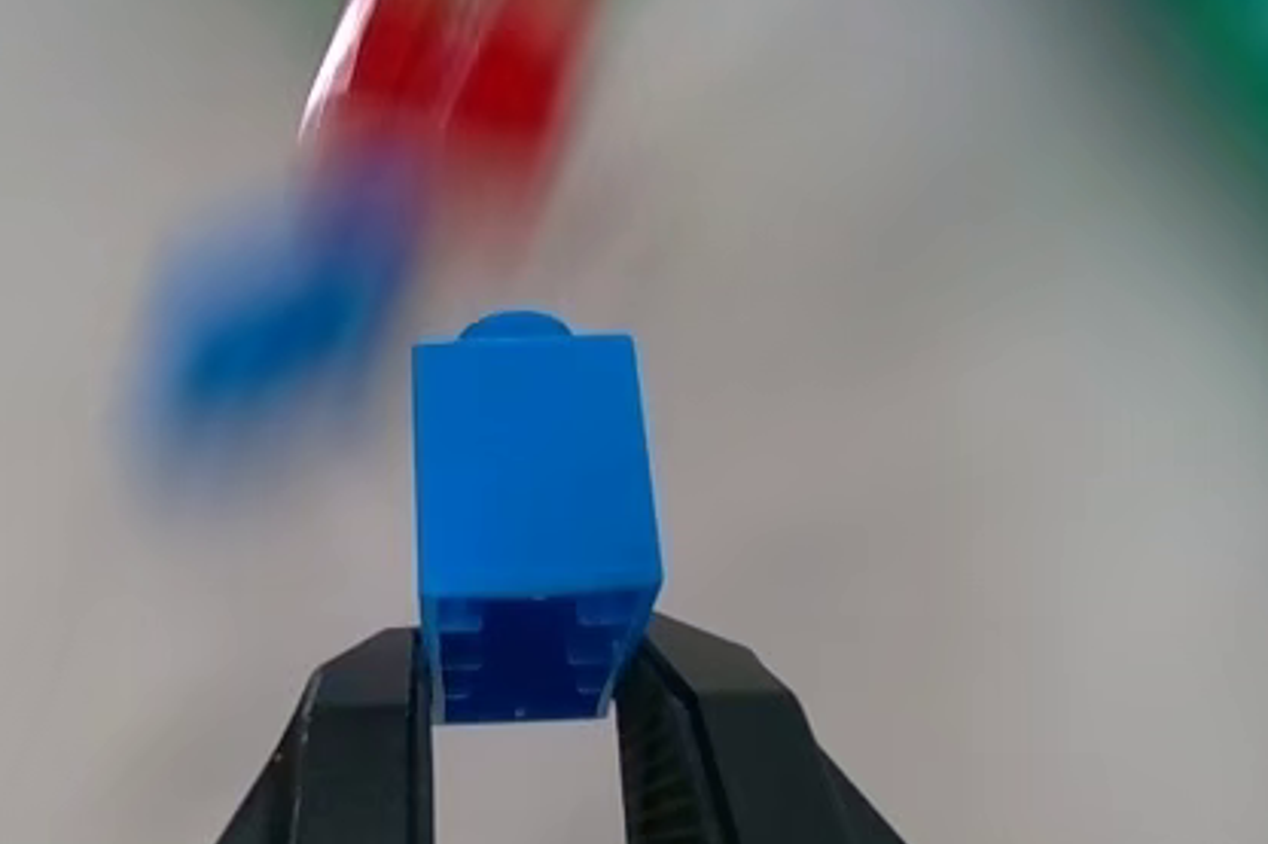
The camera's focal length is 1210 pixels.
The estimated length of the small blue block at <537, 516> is 1.3 in.
